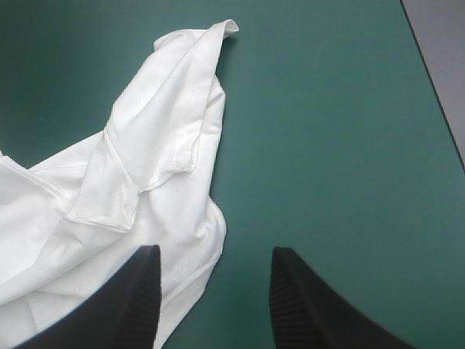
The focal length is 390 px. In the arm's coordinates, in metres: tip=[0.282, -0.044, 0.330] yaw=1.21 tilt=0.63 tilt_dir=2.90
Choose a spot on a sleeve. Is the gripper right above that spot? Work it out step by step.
Sleeve: at (168, 119)
Spot straight below the gripper: (232, 277)
Error right in the image ≈ -0.062 m
Error up in the image ≈ 0.147 m
Image right, in the arm's axes = (cos(yaw), sin(yaw)) = (cos(1.21), sin(1.21)) = (0.353, 0.936)
Image up, in the arm's axes = (-sin(yaw), cos(yaw)) = (-0.936, 0.353)
Move = error right × image right + error up × image up = -0.062 × (0.353, 0.936) + 0.147 × (-0.936, 0.353) = (-0.159, -0.006) m
Goal = tip + move = (0.282, -0.044) + (-0.159, -0.006) = (0.123, -0.050) m
Distance to move = √((-0.159)² + (-0.006)²) = 0.159 m
Lined up (within 0.02 m)? 0.159 ≥ 0.02, so no
